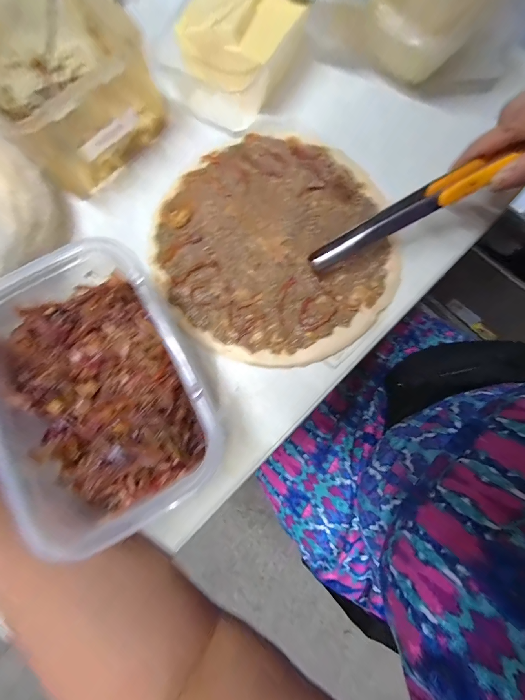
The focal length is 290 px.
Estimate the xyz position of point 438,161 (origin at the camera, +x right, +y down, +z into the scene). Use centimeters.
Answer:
(21.0, -22.5, 34.8)

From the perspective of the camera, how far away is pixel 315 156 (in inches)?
11.55

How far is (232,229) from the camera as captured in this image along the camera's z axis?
0.936ft

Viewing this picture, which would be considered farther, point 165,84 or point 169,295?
point 165,84

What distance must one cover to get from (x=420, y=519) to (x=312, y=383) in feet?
0.438

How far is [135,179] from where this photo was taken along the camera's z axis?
31.4 cm

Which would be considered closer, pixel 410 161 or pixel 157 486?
pixel 157 486

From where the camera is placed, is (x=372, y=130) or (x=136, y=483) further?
(x=372, y=130)

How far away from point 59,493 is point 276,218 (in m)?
0.292

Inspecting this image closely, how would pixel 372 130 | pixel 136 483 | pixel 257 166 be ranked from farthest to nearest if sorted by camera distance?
1. pixel 372 130
2. pixel 257 166
3. pixel 136 483

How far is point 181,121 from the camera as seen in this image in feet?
1.050

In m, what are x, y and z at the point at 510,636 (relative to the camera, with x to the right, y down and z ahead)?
(0.131, 0.151, 0.154)

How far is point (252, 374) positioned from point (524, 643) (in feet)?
0.731

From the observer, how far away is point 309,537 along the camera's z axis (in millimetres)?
398

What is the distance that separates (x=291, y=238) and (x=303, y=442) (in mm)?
270

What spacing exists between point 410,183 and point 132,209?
0.350m

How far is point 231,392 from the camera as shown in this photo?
0.851 ft

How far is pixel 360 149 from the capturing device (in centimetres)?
37.9

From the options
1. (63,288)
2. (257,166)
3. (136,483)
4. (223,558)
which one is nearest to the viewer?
(136,483)

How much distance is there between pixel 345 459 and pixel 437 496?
162 mm

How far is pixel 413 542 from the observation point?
0.720ft

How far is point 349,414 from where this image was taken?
16.16 inches

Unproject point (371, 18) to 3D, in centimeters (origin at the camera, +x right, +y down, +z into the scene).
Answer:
(10.4, -31.6, 27.8)
